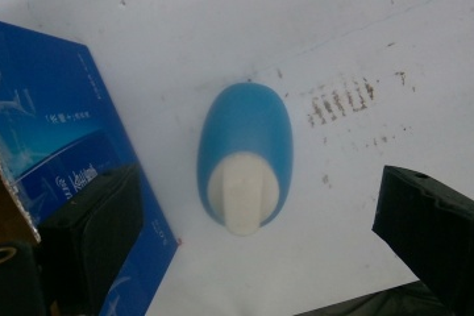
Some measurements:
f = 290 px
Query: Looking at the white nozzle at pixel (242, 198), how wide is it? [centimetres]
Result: around 3.2 centimetres
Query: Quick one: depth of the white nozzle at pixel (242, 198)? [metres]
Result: around 0.120 metres
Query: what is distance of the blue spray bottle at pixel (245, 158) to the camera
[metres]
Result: around 0.130 metres
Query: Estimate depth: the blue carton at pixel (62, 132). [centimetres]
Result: around 21.4 centimetres
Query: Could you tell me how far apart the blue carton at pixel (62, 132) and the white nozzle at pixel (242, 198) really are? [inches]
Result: around 6.5 inches
